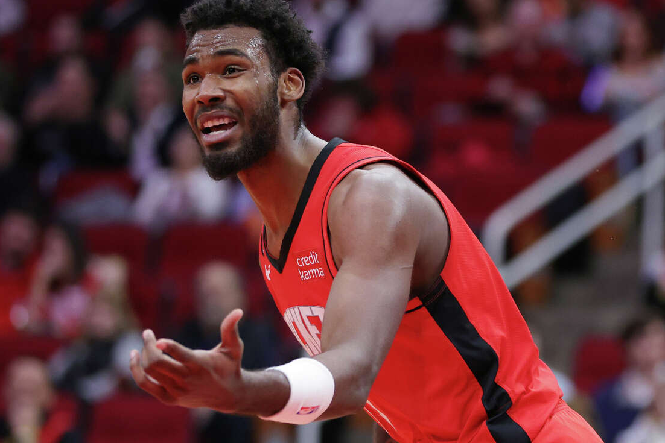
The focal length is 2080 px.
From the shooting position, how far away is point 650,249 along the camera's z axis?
16.4 metres

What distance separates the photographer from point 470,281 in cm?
602

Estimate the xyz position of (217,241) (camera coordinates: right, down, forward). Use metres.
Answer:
(-0.97, 0.17, 17.58)

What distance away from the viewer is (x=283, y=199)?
20.6 ft

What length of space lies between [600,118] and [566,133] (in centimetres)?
81

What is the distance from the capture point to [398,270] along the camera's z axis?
532cm

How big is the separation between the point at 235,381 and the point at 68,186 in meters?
16.1

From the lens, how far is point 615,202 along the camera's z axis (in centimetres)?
1623

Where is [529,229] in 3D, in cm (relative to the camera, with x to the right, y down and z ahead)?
(158, 6, 1667)

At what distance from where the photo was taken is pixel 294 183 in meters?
6.25

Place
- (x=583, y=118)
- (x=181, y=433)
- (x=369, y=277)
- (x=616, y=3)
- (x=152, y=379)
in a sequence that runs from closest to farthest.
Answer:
(x=152, y=379) → (x=369, y=277) → (x=181, y=433) → (x=583, y=118) → (x=616, y=3)

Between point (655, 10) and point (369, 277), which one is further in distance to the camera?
point (655, 10)

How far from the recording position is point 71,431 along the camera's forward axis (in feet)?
44.9

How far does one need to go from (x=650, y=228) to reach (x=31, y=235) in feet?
18.1

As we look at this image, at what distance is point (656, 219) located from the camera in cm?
1657

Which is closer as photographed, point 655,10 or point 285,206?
point 285,206

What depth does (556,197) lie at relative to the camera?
54.6 ft

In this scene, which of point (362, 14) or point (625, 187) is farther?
point (362, 14)

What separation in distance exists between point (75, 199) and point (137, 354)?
15.3 meters

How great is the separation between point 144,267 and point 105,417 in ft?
12.0

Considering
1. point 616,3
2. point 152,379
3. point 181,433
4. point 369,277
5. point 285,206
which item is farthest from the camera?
point 616,3

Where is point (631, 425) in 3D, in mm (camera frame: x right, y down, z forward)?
(1930, 1320, 13453)

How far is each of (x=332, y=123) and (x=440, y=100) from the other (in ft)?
5.22
